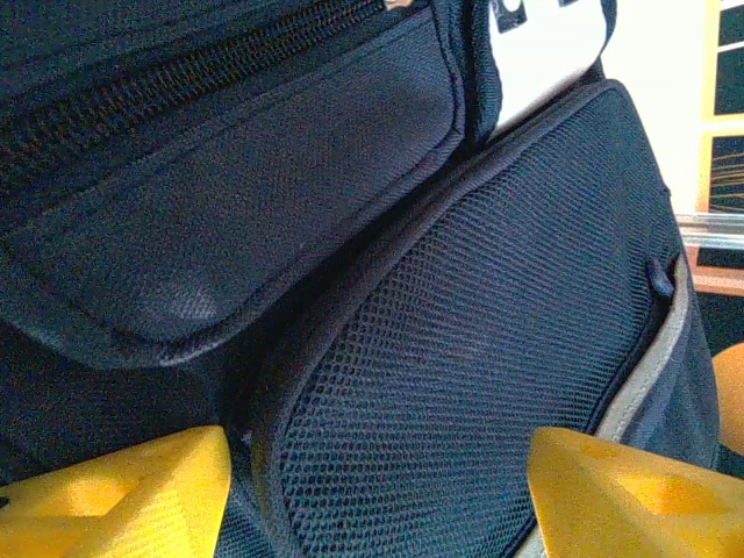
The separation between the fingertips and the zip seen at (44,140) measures 0.078 metres.
